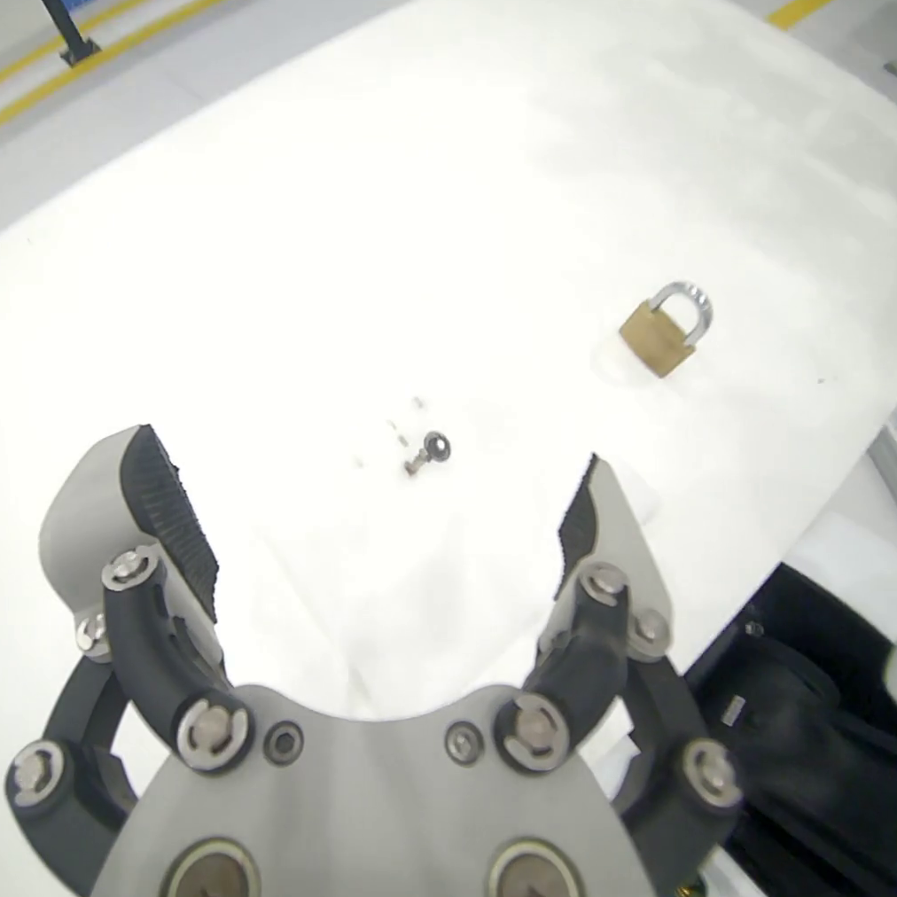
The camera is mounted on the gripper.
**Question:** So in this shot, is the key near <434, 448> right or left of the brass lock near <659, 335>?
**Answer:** left

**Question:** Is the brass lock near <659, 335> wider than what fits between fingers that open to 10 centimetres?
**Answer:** no

